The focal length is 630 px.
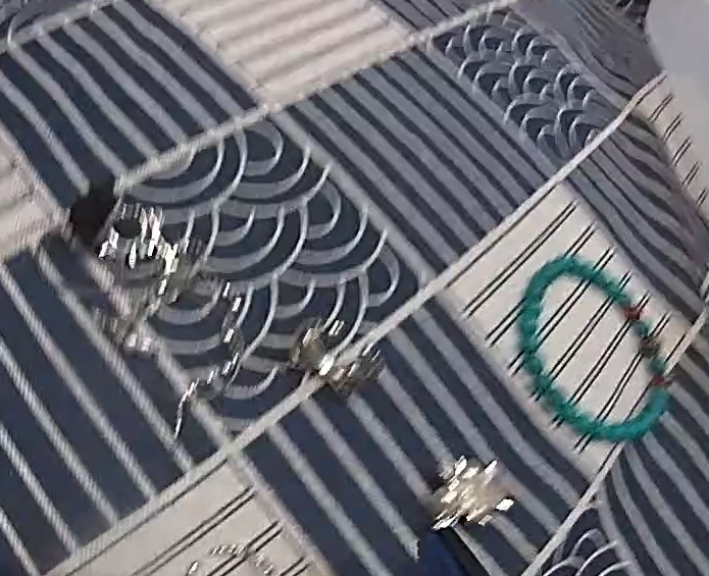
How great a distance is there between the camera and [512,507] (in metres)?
0.156

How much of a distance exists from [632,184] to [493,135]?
0.066 metres

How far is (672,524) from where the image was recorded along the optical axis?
0.566ft

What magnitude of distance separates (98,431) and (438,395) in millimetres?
87

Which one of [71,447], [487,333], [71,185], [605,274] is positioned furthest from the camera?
[605,274]

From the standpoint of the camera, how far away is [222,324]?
152mm

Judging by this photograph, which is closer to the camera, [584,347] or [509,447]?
[509,447]

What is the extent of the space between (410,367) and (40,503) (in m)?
0.098

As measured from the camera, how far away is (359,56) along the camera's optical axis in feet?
0.702

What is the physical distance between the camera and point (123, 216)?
15.6cm

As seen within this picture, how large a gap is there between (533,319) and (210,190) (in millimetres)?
101

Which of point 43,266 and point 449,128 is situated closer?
point 43,266

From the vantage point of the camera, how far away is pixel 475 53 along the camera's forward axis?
0.237 m

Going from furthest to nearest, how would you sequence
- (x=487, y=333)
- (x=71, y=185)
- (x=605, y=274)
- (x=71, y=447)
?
1. (x=605, y=274)
2. (x=487, y=333)
3. (x=71, y=185)
4. (x=71, y=447)

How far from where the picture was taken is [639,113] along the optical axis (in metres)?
0.258

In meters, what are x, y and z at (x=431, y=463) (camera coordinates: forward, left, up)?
(0.154, -0.020, -0.043)

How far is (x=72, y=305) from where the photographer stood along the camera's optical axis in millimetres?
141

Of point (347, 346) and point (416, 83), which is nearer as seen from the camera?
point (347, 346)

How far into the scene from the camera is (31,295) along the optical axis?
0.138m

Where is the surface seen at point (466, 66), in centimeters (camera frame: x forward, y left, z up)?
(23.1, -4.7, 8.5)

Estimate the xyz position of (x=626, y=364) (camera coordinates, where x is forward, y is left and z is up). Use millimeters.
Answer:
(191, -90, -22)

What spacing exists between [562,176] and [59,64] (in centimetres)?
17.5

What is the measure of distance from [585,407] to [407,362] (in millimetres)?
59
